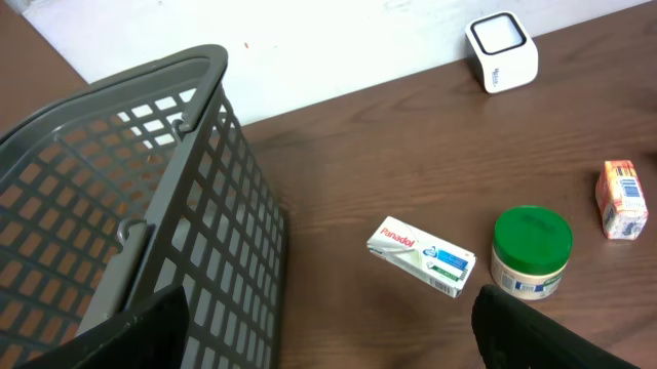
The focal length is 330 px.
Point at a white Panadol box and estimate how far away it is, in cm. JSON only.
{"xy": [425, 255], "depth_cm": 38.8}
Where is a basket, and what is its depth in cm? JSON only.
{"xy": [89, 160], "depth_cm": 43.2}
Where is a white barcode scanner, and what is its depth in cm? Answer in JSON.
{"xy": [503, 52], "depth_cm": 53.9}
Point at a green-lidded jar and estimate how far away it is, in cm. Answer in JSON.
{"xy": [532, 241], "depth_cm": 30.6}
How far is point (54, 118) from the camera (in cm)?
39.6
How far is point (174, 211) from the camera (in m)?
0.210
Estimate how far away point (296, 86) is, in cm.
70.6
